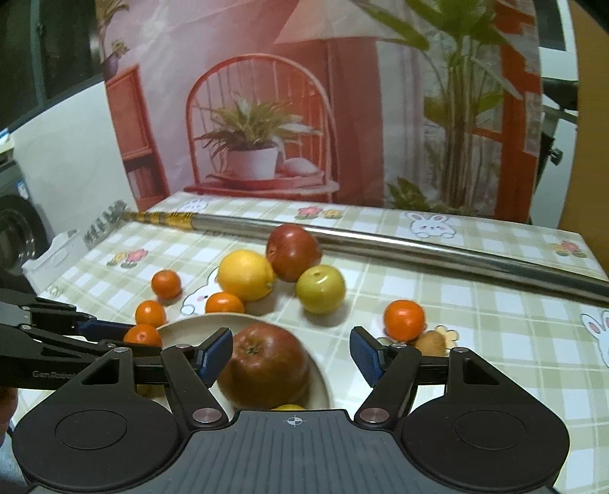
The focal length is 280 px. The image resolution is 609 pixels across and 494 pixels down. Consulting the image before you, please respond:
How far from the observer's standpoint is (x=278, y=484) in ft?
0.13

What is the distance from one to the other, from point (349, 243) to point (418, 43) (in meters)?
0.47

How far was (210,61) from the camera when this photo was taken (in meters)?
0.56

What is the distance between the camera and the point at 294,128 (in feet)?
2.03

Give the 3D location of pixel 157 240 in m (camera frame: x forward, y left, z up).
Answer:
(0.461, 0.238, 0.045)

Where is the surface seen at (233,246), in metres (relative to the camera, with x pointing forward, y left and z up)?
(0.408, 0.086, 0.029)

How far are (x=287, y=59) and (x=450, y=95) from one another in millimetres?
365

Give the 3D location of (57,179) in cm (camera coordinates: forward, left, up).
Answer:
(104.2, 121.6, 45.0)

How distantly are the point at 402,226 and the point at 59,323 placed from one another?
43.4 cm

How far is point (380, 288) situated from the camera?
297 mm

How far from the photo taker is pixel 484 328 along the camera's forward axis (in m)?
0.23

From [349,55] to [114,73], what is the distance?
72.7 centimetres

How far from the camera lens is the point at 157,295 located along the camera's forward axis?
0.31 meters

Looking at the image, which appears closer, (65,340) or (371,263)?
(65,340)

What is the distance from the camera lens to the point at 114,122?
2.388 ft

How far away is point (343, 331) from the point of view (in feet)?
0.84

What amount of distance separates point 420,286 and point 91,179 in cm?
149.5

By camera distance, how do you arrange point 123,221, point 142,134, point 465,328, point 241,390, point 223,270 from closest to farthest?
point 241,390
point 465,328
point 223,270
point 123,221
point 142,134

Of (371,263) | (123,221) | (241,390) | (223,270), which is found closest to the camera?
(241,390)

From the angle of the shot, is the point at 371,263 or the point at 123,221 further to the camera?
the point at 123,221

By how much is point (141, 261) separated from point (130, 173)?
621 millimetres

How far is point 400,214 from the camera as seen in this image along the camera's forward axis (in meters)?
0.44
